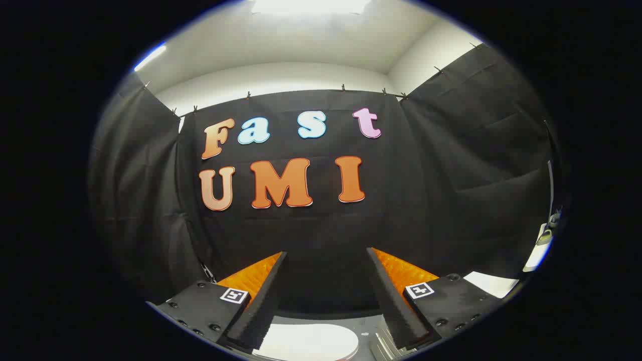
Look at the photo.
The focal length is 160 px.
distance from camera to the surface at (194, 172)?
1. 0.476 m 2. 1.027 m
2.
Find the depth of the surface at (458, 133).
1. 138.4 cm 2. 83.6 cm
2.
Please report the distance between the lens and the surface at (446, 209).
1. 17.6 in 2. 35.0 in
2.
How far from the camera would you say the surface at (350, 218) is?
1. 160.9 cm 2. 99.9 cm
2.
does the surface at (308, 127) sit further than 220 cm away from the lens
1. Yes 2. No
2.
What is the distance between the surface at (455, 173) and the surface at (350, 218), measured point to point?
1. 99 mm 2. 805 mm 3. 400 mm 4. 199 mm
2.
